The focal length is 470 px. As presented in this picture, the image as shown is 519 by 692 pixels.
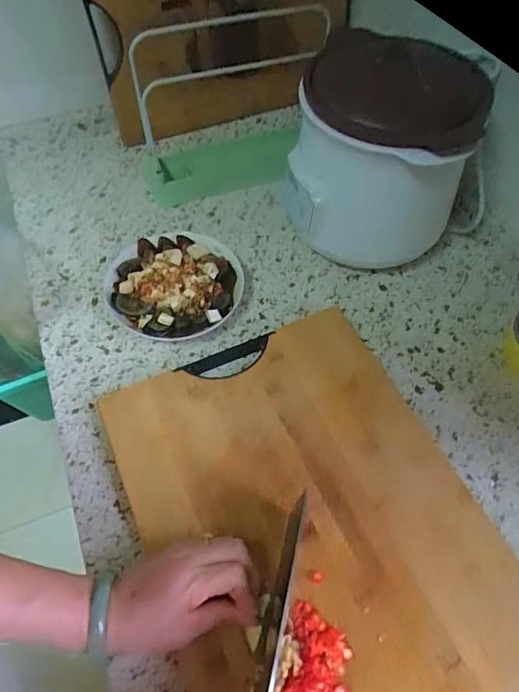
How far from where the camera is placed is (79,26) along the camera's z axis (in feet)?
2.21

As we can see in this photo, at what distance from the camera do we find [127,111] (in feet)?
2.34

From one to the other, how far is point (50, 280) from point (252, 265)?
0.27 meters

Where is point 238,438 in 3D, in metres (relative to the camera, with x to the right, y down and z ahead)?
(-0.021, 0.093, 0.472)

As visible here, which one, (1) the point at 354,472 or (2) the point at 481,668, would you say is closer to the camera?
(2) the point at 481,668

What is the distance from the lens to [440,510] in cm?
42.5

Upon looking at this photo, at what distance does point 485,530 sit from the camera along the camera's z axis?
1.351ft

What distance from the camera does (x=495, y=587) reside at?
38.7cm

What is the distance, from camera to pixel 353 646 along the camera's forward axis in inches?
14.78

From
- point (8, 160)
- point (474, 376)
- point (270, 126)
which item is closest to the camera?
point (474, 376)

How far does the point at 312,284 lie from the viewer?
612mm

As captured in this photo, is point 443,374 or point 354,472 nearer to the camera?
point 354,472

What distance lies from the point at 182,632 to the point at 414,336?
15.69 inches

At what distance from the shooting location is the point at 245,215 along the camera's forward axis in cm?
68.6

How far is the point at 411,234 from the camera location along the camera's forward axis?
0.56 meters

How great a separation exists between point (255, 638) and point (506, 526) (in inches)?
10.16

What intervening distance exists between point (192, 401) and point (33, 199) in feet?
1.48

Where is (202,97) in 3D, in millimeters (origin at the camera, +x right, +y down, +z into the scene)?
(-94, -408, 771)

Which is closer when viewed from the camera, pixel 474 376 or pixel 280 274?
pixel 474 376

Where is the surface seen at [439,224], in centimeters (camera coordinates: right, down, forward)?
(21.3, -14.3, 55.3)

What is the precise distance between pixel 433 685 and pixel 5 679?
37.1 cm

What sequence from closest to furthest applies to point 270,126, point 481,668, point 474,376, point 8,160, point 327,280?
point 481,668 → point 474,376 → point 327,280 → point 8,160 → point 270,126

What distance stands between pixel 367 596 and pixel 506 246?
0.46 m
